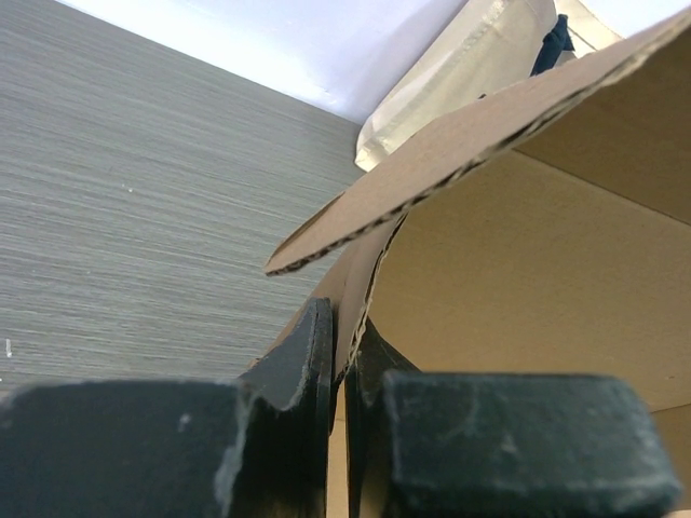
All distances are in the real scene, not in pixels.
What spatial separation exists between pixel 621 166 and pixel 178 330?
261 millimetres

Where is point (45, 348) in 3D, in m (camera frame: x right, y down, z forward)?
(-0.170, 0.049, 0.237)

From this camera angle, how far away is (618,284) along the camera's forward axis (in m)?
0.184

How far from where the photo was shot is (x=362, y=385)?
0.250 feet

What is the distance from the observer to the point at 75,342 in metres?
0.246

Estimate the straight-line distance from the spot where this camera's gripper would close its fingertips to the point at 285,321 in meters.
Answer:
0.187

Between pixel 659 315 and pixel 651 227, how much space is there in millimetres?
56

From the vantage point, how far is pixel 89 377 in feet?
0.785

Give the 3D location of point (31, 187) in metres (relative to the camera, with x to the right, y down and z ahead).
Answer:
(-0.217, -0.051, 0.289)

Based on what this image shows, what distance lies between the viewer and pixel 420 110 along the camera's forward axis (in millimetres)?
454

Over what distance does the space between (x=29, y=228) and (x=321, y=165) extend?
281mm

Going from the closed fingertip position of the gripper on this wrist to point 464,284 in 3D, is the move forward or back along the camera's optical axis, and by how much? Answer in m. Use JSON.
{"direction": "forward", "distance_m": 0.025}

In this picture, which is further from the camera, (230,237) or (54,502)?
(230,237)

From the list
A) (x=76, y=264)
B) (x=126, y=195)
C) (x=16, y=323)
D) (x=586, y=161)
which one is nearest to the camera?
(x=586, y=161)

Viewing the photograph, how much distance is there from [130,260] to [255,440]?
0.294m

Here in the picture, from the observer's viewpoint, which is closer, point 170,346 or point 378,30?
point 170,346

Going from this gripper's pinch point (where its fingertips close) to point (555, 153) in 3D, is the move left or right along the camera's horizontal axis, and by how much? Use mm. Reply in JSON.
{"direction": "right", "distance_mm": 75}

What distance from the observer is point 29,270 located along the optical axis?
257 mm

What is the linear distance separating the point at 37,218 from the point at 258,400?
1.029 feet

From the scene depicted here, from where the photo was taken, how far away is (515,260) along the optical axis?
170 millimetres

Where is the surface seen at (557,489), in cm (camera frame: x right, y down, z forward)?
(1.5, 1.6, 2.9)

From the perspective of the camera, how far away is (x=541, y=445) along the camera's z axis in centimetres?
3.1

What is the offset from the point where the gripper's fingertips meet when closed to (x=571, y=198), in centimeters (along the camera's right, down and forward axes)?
(8.8, -4.2, 0.9)

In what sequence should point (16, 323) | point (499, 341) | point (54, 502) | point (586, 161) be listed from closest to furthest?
1. point (54, 502)
2. point (586, 161)
3. point (499, 341)
4. point (16, 323)

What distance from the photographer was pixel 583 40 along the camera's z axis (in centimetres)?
54.0

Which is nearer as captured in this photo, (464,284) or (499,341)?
(464,284)
